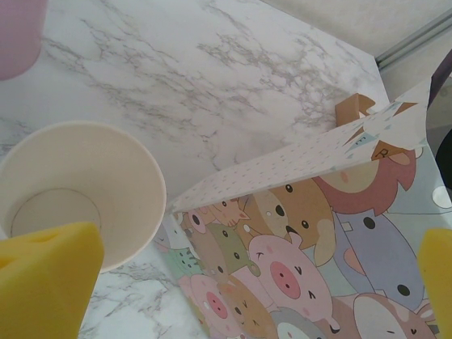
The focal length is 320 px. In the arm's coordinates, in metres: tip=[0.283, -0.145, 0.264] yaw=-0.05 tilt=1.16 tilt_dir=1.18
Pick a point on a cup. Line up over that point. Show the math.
Cup: pixel (73, 172)
Going straight down, the gripper lands at: (80, 293)
Offset right in the image ≈ -0.041 m
Offset up in the image ≈ 0.075 m
Image right, in the arm's axes = (cos(yaw), sin(yaw)) = (cos(-0.05), sin(-0.05)) = (0.999, -0.050)
Image up, in the arm's axes = (-sin(yaw), cos(yaw)) = (0.050, 0.999)
Move = offset right × image right + offset up × image up = -0.041 × (0.999, -0.050) + 0.075 × (0.050, 0.999) = (-0.037, 0.077) m
Goal = tip + move = (0.283, -0.145) + (-0.037, 0.077) = (0.246, -0.068) m
Distance to move = √((-0.037)² + 0.077²) = 0.085 m
Lined up before moving (within 0.02 m)? 0.085 ≥ 0.02, so no
